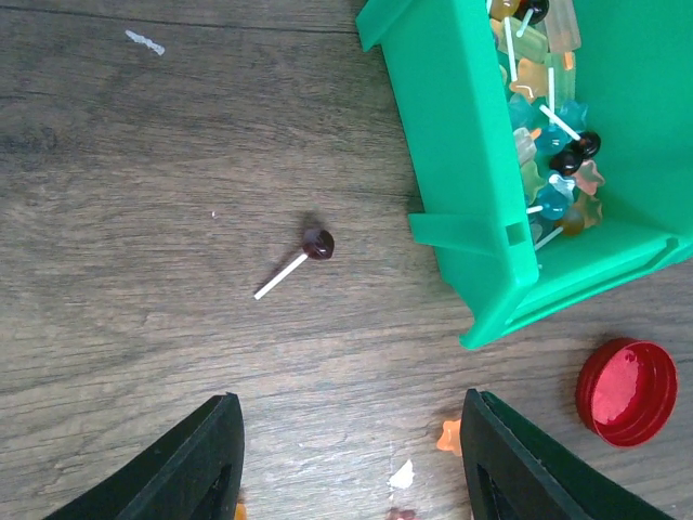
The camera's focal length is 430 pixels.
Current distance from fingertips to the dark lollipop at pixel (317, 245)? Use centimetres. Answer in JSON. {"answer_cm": 9.8}
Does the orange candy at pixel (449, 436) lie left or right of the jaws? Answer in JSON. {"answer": "right"}
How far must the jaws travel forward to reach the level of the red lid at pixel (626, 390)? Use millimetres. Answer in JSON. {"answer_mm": 131}
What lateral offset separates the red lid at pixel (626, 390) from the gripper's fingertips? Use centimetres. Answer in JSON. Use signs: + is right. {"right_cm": 17.0}
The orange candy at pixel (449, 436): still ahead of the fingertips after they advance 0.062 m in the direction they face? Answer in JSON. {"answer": true}
